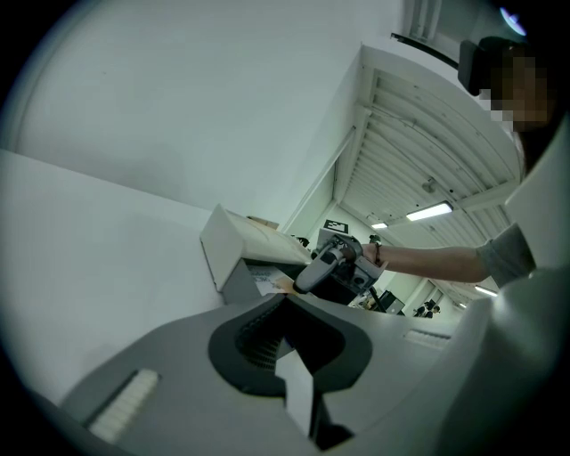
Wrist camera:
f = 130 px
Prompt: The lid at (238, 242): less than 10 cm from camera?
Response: No

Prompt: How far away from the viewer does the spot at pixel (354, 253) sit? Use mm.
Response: 224 mm from the camera.

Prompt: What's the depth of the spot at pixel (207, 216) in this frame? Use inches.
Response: Somewhere near 14.5 in.

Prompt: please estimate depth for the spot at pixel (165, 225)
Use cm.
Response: Roughly 20.2 cm from the viewpoint.

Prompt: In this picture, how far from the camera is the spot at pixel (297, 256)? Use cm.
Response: The camera is 29.5 cm from the spot at pixel (297, 256).

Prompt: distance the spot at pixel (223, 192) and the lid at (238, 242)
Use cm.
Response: roughly 54.3 cm

